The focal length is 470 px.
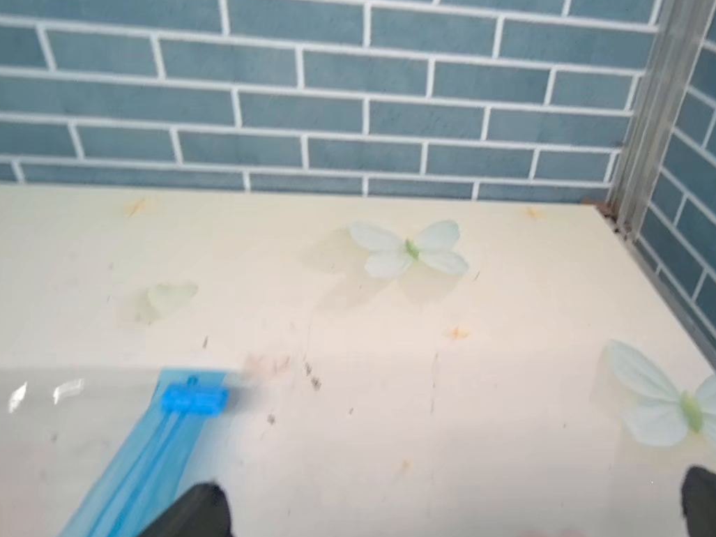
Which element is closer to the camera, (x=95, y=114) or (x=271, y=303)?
(x=271, y=303)

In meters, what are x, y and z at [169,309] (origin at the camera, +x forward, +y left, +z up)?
(0.361, 0.128, -0.025)

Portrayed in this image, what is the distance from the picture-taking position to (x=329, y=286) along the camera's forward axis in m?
0.379

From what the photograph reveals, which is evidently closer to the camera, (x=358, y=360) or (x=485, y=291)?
(x=358, y=360)

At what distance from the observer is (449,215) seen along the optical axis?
46.2 centimetres

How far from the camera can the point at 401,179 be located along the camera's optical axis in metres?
0.500

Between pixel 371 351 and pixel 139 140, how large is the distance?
32.3cm

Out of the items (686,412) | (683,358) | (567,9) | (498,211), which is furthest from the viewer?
(498,211)

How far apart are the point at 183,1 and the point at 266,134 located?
125 millimetres

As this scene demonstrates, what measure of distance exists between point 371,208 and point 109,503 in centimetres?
29.3

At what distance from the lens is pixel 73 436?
11.29 inches

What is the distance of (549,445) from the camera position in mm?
270

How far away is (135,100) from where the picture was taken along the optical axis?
0.470 m

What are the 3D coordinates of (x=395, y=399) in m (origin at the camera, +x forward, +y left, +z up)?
(0.298, -0.026, -0.075)

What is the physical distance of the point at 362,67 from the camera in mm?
436

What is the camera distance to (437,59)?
1.398 feet

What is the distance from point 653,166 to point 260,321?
41.7 centimetres

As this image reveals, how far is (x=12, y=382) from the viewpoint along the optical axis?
1.035 ft

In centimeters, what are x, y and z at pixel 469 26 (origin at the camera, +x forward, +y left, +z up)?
(40.7, -10.4, 20.9)

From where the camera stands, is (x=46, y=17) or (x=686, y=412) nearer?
(x=686, y=412)

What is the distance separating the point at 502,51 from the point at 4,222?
1.479 feet

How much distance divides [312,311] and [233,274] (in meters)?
0.075

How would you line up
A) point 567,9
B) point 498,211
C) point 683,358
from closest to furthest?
point 683,358 → point 567,9 → point 498,211
